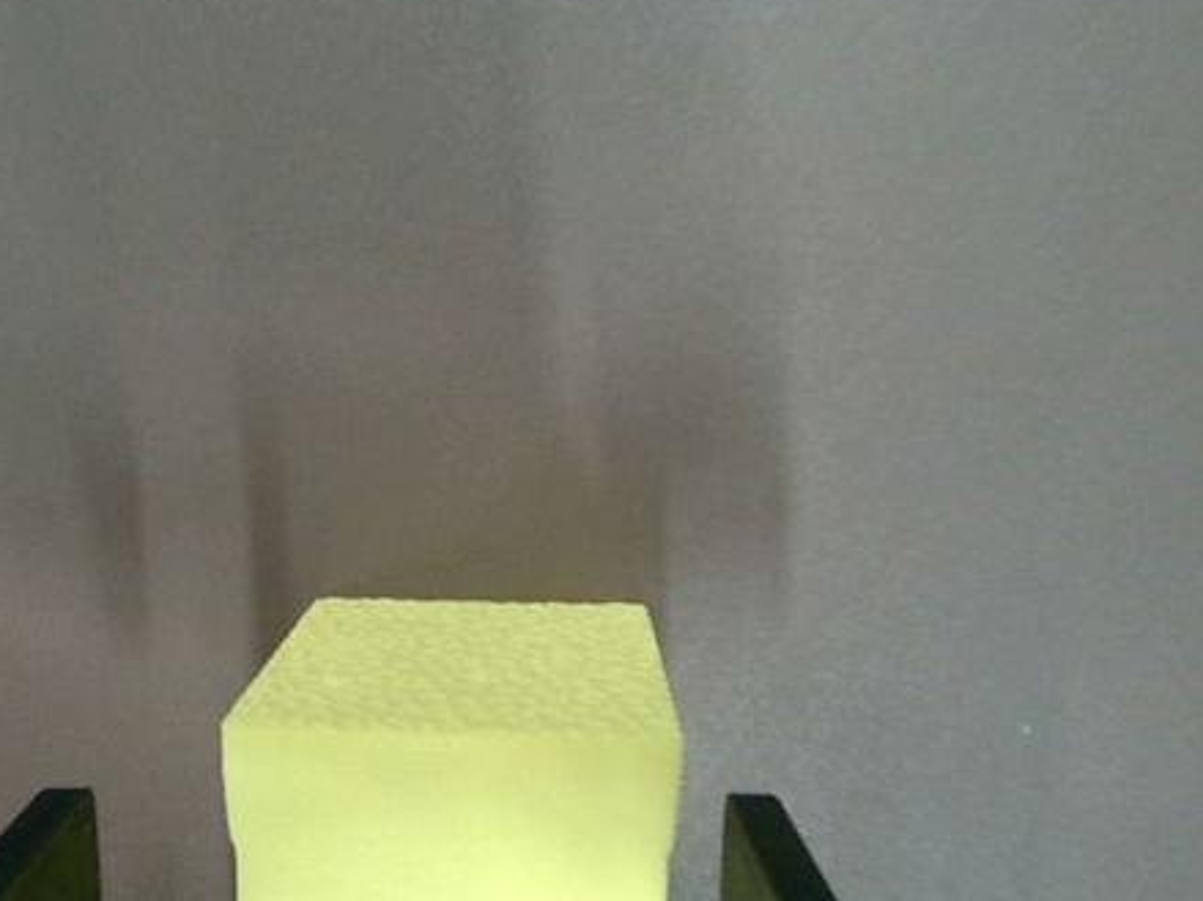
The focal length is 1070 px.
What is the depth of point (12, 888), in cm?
12.3
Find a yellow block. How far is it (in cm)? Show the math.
Location: (453, 770)
Opposite edges: (237, 848), (670, 848)
Size in the image = 670 - 237 = 433 px
True size ≈ 5.5 cm
Distance from the camera = focal length * true size / size in the image = 1070 * 5.5 / 433 = 13.6 cm
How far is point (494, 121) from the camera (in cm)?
18.2
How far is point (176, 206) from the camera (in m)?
0.188
